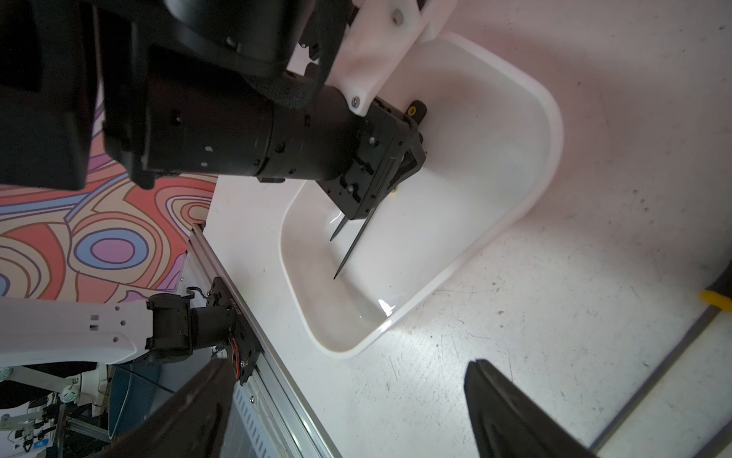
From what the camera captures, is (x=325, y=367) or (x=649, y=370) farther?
(x=325, y=367)

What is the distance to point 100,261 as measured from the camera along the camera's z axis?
56.9 cm

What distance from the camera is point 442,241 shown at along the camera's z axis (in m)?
0.236

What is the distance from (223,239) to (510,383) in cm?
56.7

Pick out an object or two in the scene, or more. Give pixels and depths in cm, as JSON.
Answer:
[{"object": "box", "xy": [554, 131], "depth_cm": 13.5}]

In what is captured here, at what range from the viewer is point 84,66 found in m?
0.080

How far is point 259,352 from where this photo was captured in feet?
1.321

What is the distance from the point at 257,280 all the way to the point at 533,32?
449mm

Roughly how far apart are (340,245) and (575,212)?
223 mm

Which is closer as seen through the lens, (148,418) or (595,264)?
(148,418)

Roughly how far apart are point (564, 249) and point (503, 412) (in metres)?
0.154

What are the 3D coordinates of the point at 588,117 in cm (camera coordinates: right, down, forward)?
(16.5, -7.3, 17.9)

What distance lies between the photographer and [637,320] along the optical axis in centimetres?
15.3

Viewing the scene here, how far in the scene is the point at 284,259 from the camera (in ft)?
0.923

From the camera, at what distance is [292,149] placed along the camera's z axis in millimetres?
143

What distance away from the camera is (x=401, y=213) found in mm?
267

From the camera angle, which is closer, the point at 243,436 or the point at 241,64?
the point at 241,64

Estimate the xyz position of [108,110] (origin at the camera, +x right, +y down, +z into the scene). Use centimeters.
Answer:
(-9.9, -4.4, 10.3)
